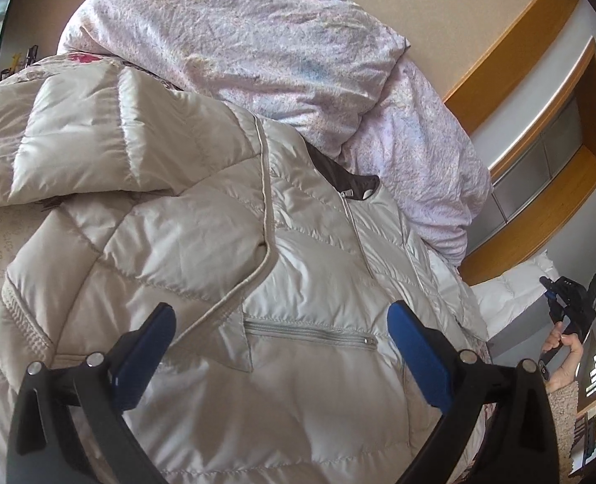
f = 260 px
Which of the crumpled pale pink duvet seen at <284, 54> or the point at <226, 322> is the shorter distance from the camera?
The point at <226, 322>.
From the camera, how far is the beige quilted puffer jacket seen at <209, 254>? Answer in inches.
Approximately 6.2 in.
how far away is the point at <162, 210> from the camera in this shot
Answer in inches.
Approximately 6.1 in.
